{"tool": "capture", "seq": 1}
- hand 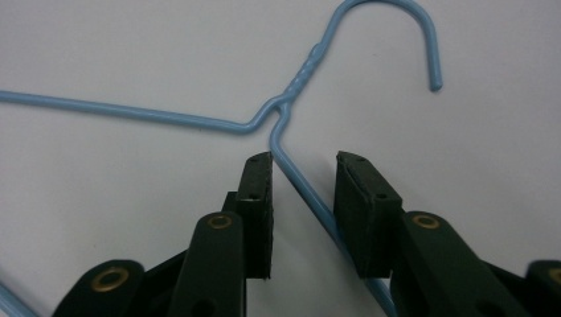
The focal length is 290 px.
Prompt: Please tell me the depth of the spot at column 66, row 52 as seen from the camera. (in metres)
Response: 0.136

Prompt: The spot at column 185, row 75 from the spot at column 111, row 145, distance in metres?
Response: 0.044

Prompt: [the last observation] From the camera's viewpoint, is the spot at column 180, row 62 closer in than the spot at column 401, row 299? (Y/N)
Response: N

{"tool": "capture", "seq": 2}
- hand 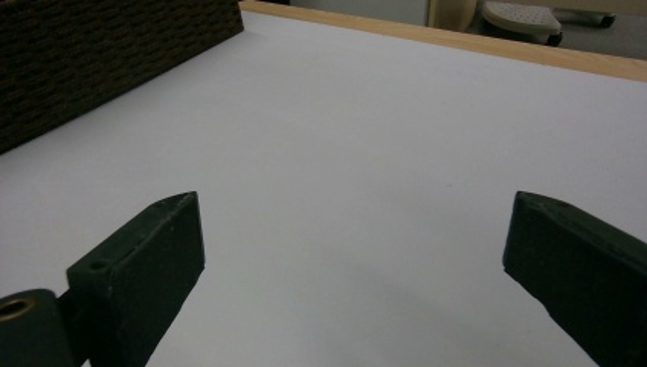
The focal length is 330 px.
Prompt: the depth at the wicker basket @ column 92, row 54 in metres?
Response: 0.373

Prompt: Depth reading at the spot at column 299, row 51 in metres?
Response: 0.447

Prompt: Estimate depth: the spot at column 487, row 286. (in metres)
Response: 0.193

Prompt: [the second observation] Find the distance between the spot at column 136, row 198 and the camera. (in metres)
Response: 0.280

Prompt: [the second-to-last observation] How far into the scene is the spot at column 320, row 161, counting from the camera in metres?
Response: 0.114

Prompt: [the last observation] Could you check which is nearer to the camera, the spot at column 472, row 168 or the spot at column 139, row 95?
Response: spot at column 472, row 168

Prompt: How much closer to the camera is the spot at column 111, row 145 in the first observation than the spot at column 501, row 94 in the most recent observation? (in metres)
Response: 0.206

